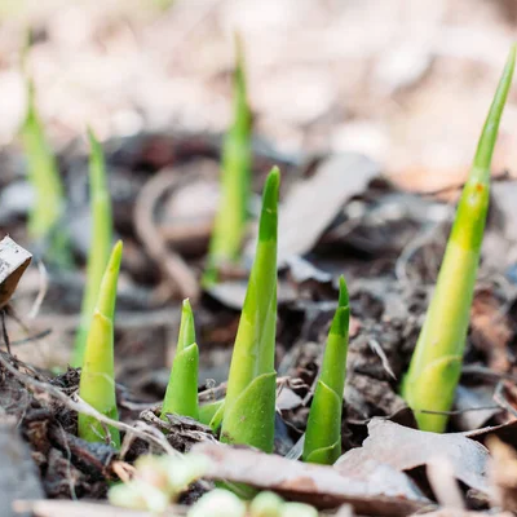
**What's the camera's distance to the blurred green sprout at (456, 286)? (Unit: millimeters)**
I'd estimate 242 millimeters.

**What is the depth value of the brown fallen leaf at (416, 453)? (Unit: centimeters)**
The depth is 21.4 centimeters.

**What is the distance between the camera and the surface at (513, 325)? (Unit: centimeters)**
Maybe 28.5 centimeters.

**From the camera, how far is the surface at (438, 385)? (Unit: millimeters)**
250 millimeters.

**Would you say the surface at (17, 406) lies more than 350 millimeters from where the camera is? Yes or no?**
No.

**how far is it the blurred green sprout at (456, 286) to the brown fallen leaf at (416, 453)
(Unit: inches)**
I'd say 1.8 inches.

